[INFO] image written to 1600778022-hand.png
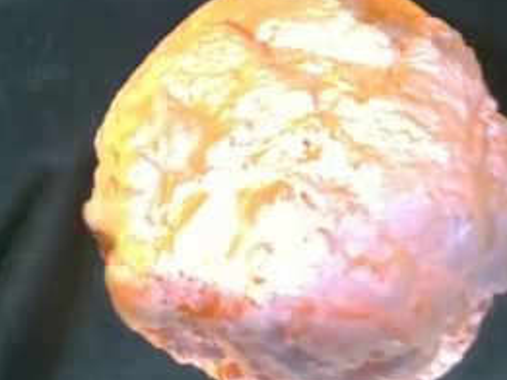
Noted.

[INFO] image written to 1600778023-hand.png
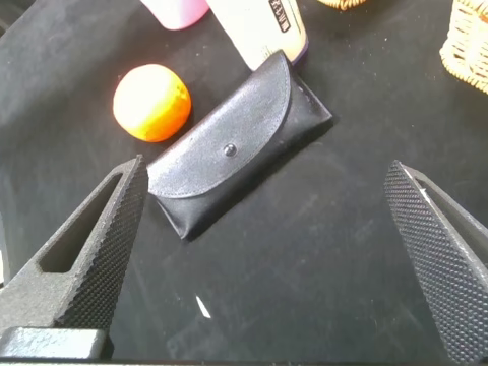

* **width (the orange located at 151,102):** 2.8 in
